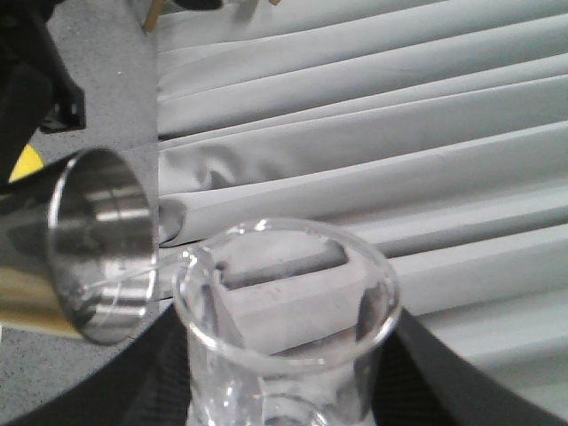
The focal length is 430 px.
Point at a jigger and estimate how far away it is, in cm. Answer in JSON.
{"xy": [77, 224], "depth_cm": 10.3}
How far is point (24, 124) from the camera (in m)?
0.135
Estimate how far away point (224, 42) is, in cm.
87.2
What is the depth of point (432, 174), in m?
0.659
